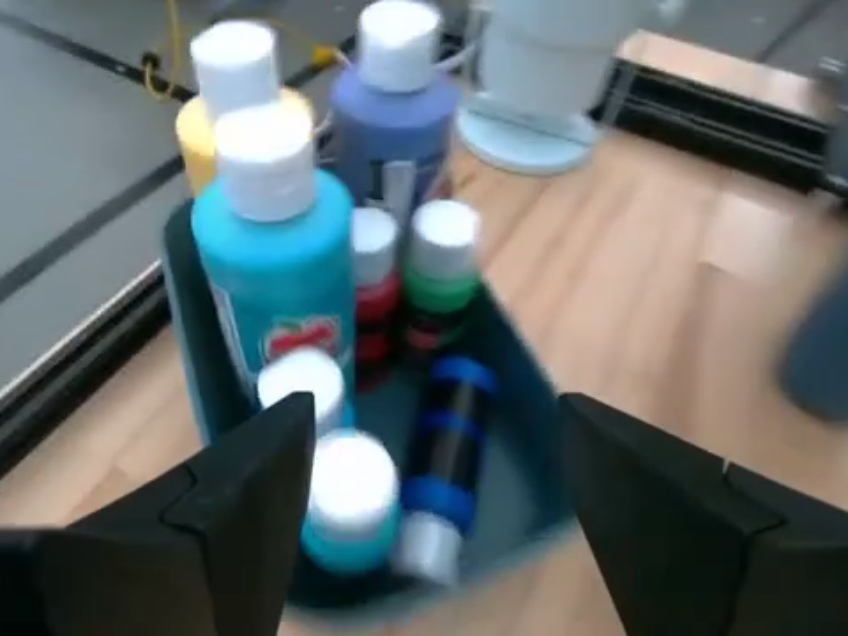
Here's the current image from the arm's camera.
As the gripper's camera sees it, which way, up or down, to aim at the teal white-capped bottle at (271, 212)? up
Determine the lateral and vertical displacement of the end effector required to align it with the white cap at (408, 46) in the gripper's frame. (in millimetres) left 3, up 78
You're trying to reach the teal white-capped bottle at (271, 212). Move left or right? left
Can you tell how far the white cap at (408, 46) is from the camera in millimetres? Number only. 195
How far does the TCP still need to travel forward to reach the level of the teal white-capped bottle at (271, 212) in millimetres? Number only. 64
